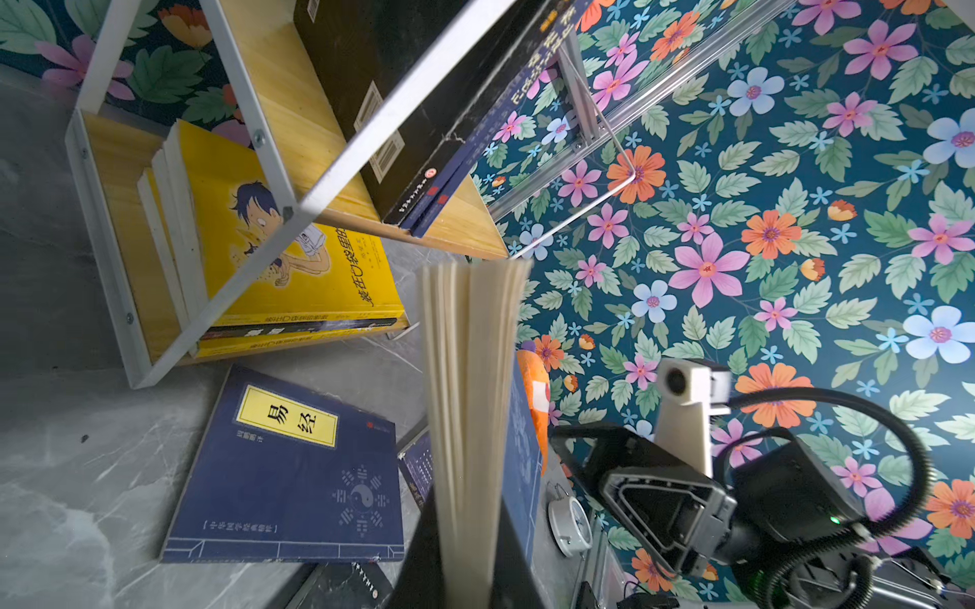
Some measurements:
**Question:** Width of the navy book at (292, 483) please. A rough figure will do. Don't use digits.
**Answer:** eighteen centimetres

